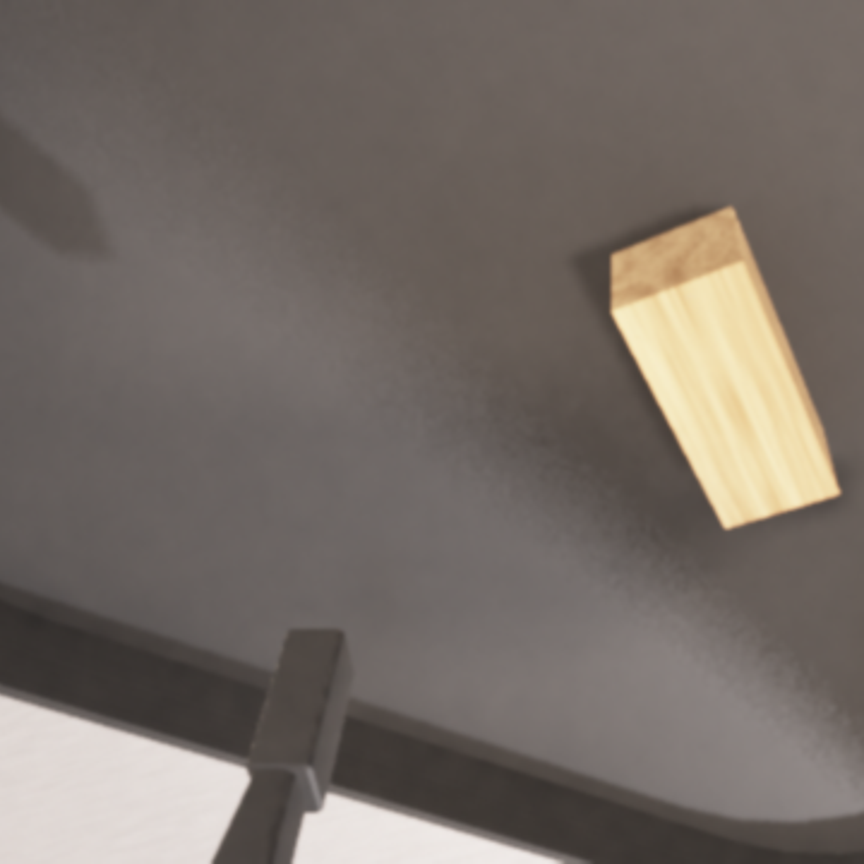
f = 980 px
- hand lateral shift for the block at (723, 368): Right: 10 millimeters.
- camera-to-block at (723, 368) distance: 145 millimeters.
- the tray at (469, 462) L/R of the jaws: Left.
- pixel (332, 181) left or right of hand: Left.
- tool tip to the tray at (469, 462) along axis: 43 millimeters.
